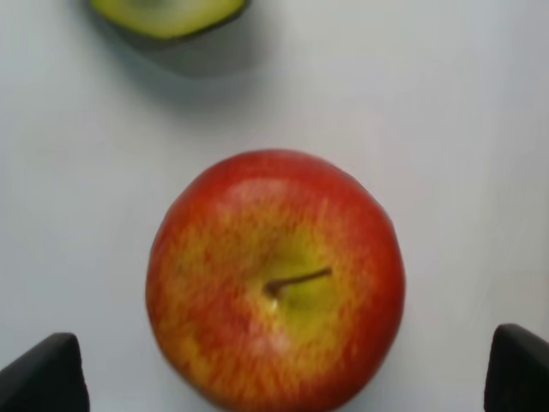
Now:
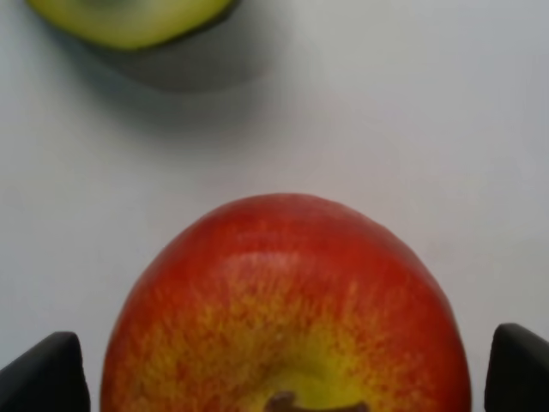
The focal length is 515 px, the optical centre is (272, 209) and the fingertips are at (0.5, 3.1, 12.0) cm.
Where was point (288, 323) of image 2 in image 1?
[280, 225]
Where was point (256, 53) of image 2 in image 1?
[257, 47]
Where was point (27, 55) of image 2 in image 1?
[75, 44]
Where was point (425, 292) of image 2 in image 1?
[372, 209]
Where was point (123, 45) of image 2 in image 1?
[160, 34]
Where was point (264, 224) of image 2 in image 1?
[265, 160]
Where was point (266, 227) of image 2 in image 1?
[266, 162]
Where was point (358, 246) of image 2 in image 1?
[329, 178]
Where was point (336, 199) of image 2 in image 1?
[314, 153]
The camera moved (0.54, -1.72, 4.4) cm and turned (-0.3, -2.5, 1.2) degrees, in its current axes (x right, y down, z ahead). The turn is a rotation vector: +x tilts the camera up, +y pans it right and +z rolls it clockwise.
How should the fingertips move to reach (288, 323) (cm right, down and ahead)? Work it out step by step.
Same point in image 1: (280, 225)
Lens distortion: small
Corrected for the turn = (280, 225) rotated by (0.3, 2.5, -1.2) degrees = (303, 222)
Parallax in y = 222 - 323 = -101 px
Pixels from centre = 222 - 209 = 13 px
Depth = (focal length * move down - pixels from centre * move ahead) / parallax = (515 * (-1.72) - 13 * 4.4) / (-101) = (-885.8 - 57.2) / (-101) = -943 / (-101) = 9.3 cm
Right of the camera = (x - centre x) * depth / focal length = (288 - 272) * 9.3 / 515 = 0.3 cm
Down from the camera = (y - centre y) * depth / focal length = (323 - 209) * 9.3 / 515 = 2.1 cm
From the fingertips = (right, down, depth) - fingertips = (0.3, 2.1, 9.3) - (0.5, 3.1, 12.0) = (-0.2, -1.0, -2.7) cm
If I closed now, would that point be between the fingertips? no
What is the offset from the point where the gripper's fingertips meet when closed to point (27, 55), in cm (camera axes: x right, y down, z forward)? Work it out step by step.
Same point in image 1: (75, 44)
Lens distortion: small
Corrected for the turn = (75, 44) rotated by (0.3, 2.5, -1.2) degrees = (97, 48)
Parallax in x = 97 - 27 = 70 px
Pixels from centre = 97 - 272 = -175 px
Depth = (focal length * move right - pixels from centre * move ahead) / parallax = (515 * 0.54 - (-175) * 4.4) / 70 = (278.1 - (-770)) / 70 = 1048.1 / 70 = 15.0 cm
Right of the camera ≈ -7.0 cm
Down from the camera ≈ -4.4 cm
From the fingertips = (right, down, depth) - fingertips = (-7.0, -4.4, 15.0) - (0.5, 3.1, 12.0) = (-7.5, -7.5, 3.0) cm
If I closed now, would that point be between the fingertips? no
